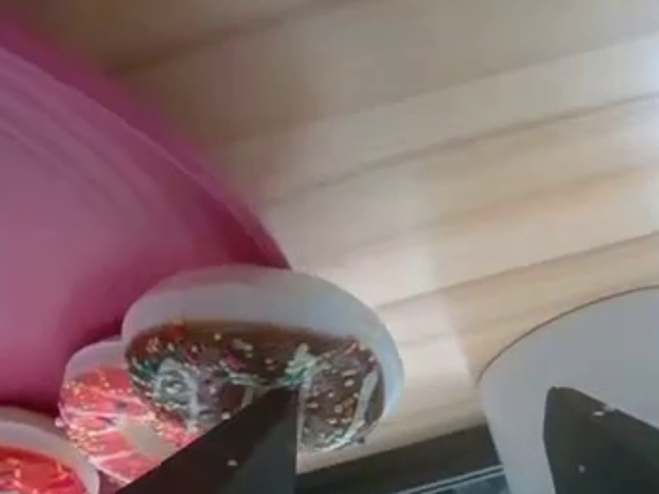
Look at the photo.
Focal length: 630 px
Prompt: What's the left-right, up-down, front-back correction to get the jaws on the chocolate donut at (265,376), in millimetres? Reply in plain English.
Response: My fingers reach the chocolate donut at (265,376) once I move 28 millimeters left, 9 millimeters up and 3 millimeters back.

